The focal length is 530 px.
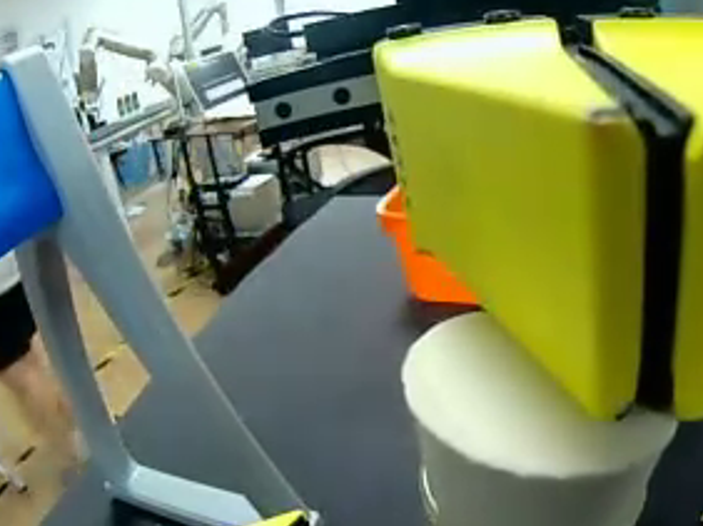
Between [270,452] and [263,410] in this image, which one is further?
[263,410]

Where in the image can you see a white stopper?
[519, 442]

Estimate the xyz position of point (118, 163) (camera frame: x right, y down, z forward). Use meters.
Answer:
(-2.188, -0.938, 4.497)

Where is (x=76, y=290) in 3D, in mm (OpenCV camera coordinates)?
(-1642, 103, 2813)

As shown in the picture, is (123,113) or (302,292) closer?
(302,292)

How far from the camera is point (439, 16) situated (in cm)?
11.8

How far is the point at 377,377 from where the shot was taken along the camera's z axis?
1.255ft

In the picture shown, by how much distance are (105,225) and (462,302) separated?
1.041 feet

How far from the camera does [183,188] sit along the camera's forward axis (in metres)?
3.083

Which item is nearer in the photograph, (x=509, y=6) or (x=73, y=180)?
(x=509, y=6)

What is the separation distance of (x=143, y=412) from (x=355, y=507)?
216 millimetres

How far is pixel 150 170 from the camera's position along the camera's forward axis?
4.723 meters

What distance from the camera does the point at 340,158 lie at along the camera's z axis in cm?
354.4

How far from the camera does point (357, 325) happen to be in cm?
44.8

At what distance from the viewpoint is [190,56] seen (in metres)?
2.901

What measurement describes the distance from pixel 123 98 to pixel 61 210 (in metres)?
3.563

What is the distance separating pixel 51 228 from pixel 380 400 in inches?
9.71

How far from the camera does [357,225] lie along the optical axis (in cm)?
64.5
